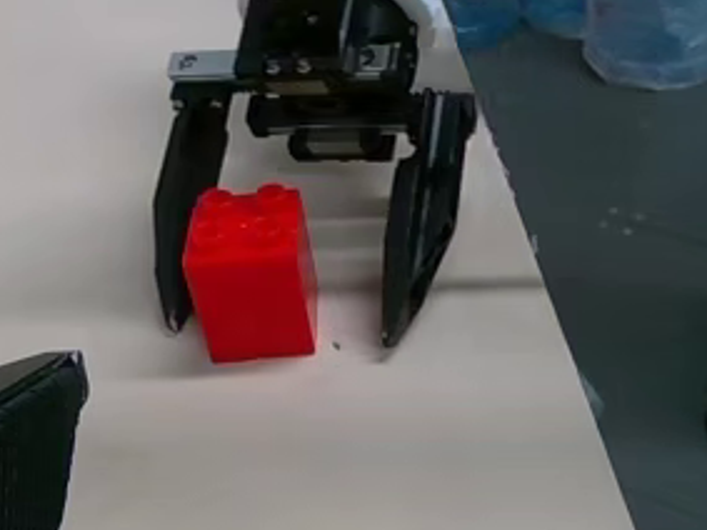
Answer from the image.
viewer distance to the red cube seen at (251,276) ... 26.5 cm
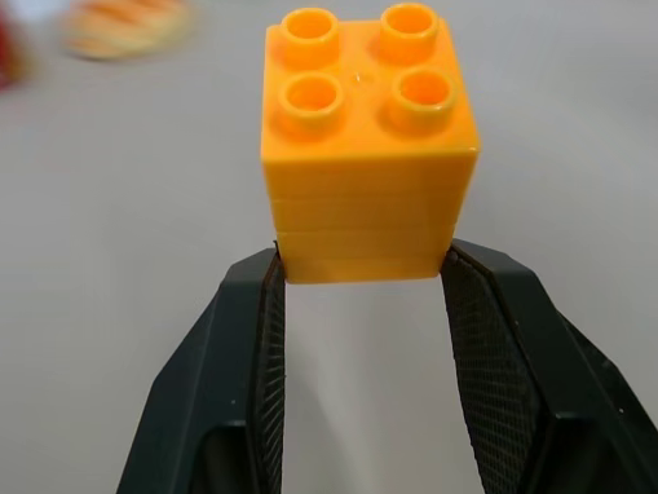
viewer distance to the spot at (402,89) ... 8.0 cm
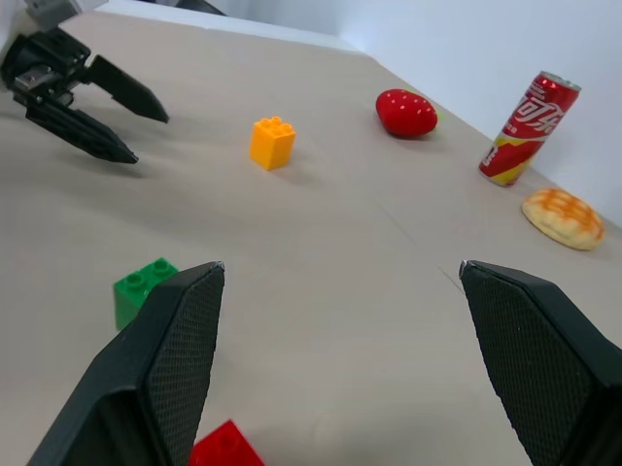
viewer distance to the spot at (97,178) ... 29.1 cm
